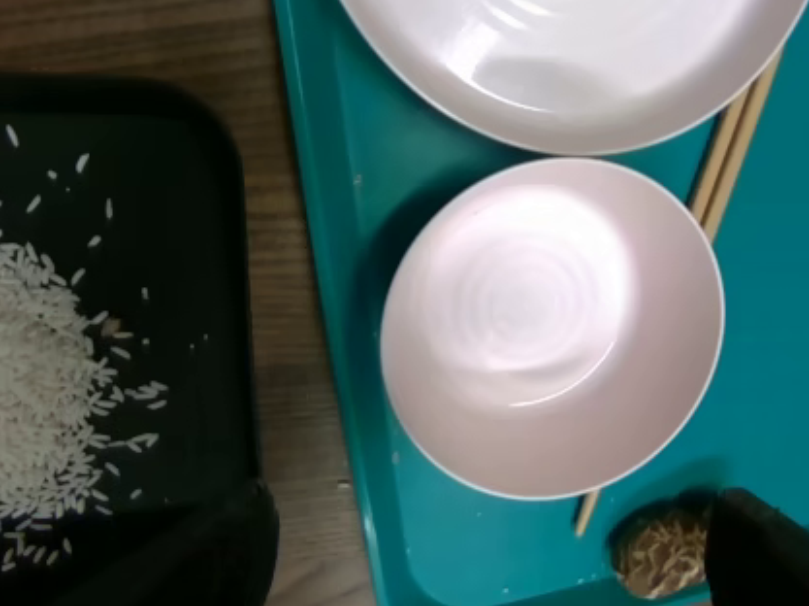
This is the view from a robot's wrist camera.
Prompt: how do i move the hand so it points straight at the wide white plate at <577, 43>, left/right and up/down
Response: 1.2 inches to the right, then 2.0 inches up.

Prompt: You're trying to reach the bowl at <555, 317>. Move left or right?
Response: Right.

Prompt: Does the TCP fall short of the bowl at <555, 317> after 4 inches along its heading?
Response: Yes.

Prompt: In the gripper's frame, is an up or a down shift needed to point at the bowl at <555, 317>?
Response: Down.

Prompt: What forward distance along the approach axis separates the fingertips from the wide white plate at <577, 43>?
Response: 6.9 inches.

